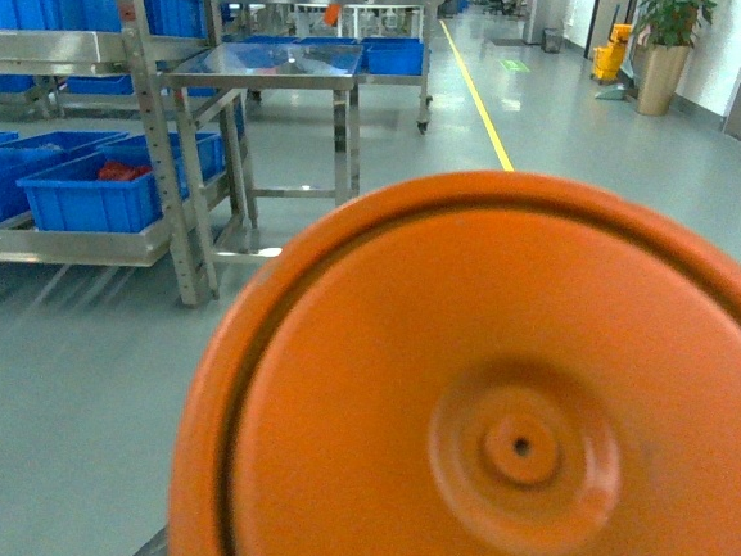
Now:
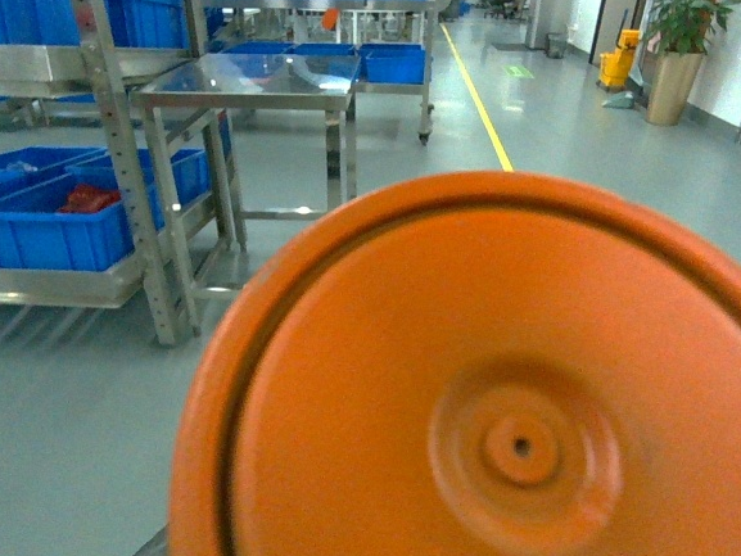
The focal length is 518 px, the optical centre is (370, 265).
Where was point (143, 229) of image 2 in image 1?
[170, 197]
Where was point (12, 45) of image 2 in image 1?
[67, 31]
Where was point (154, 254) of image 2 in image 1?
[180, 221]
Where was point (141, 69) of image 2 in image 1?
[169, 55]
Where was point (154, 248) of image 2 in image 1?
[180, 215]
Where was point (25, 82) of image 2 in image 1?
[77, 64]
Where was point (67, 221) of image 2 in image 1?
[106, 188]
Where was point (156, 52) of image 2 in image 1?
[179, 40]
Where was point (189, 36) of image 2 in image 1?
[207, 27]
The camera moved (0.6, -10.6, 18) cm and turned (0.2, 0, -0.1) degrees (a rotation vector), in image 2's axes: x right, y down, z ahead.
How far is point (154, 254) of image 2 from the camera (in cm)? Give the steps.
Match in image 1: (180, 221)
Lens distortion: small
Corrected for the turn = (180, 221) rotated by (-0.2, 0, 0.1) degrees = (180, 222)
Parallax in y = 222 − 254 = -32 px
Pixels from centre = 222 − 265 = -43 px
Depth = (focal length × move down − pixels from centre × move ahead) / parallax = (518 × (-10.6) − (-43) × 18) / (-32) = (-5490.8 − (-774)) / (-32) = -4716.8 / (-32) = 147.4 cm
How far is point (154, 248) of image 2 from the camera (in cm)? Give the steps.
Match in image 1: (180, 215)
Lens distortion: small
Corrected for the turn = (180, 215) rotated by (-0.2, 0, 0.1) degrees = (180, 216)
Parallax in y = 216 − 248 = -32 px
Pixels from centre = 216 − 265 = -49 px
Depth = (focal length × move down − pixels from centre × move ahead) / parallax = (518 × (-10.6) − (-49) × 18) / (-32) = (-5490.8 − (-882)) / (-32) = -4608.8 / (-32) = 144.0 cm
